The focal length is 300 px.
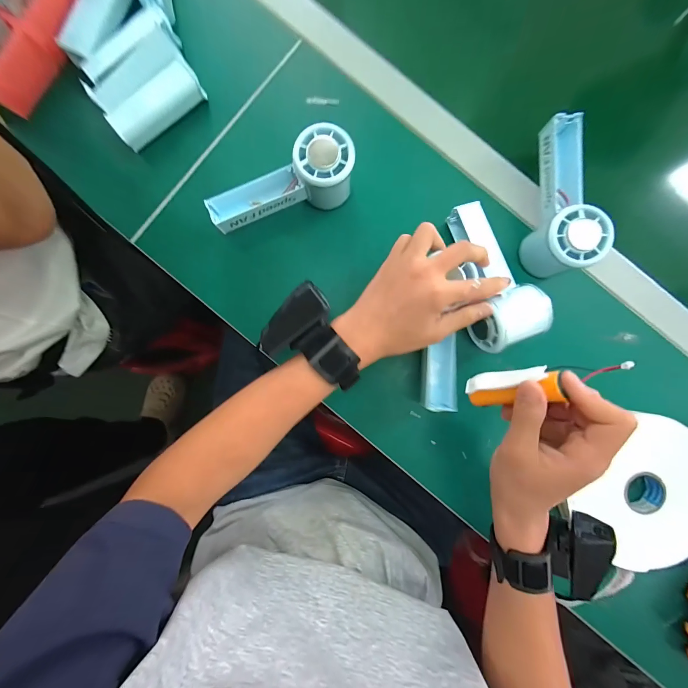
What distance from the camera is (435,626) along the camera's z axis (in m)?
0.29

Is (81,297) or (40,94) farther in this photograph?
(81,297)

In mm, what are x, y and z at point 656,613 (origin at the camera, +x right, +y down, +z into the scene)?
(340, 294, 331)

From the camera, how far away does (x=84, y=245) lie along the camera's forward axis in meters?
0.43

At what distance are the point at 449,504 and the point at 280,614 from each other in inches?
7.70

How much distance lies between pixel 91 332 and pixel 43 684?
1.347 feet

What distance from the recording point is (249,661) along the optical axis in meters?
0.23

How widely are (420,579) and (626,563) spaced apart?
8.44 inches

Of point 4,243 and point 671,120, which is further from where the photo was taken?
point 671,120

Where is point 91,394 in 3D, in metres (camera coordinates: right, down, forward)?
(-0.615, 0.123, 0.740)

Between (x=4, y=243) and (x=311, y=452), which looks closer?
(x=4, y=243)

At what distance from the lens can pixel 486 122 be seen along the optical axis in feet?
3.31

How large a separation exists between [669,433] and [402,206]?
1.216ft

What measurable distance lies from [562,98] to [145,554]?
1.33 m

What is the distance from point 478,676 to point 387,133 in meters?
0.53

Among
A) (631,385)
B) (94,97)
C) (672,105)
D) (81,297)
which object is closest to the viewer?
(94,97)

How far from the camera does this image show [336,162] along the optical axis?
283mm

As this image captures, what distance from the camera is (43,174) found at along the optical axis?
0.916 feet

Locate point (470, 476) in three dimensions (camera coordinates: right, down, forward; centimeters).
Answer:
(13.7, 14.4, 33.0)

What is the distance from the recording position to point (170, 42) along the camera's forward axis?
1.042 feet

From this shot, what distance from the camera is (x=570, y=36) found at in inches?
31.37

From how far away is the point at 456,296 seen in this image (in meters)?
0.25

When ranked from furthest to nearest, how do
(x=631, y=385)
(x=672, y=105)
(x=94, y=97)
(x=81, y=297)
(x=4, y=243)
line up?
(x=672, y=105), (x=81, y=297), (x=631, y=385), (x=94, y=97), (x=4, y=243)
